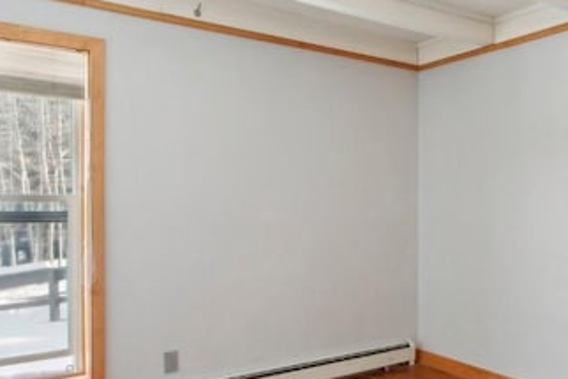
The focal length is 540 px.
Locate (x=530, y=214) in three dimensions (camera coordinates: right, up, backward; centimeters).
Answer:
(162, -16, -340)

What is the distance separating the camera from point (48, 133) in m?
3.19

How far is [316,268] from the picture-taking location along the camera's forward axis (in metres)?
3.85

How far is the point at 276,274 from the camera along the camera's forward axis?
12.1 feet

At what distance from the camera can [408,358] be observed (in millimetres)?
4154

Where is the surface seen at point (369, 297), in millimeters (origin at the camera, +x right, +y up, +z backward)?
(662, -823, -4075)

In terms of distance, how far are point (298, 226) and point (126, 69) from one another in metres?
1.46

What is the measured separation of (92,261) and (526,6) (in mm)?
3065

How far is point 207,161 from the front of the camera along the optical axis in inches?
137

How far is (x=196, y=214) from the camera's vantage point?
345 centimetres

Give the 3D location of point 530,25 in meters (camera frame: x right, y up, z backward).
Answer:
(1.61, 1.07, -3.41)

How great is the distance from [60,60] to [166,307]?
150cm

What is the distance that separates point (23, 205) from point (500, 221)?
291cm

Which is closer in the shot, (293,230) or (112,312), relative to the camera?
(112,312)

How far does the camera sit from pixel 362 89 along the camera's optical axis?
4.08 meters

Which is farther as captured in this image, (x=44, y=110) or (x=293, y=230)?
(x=293, y=230)

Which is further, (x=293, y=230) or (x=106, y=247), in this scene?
(x=293, y=230)

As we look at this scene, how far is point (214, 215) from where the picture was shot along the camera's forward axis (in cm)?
350

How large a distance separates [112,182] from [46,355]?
101cm

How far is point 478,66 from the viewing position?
3.81m

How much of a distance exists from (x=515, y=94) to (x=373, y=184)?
3.99 ft
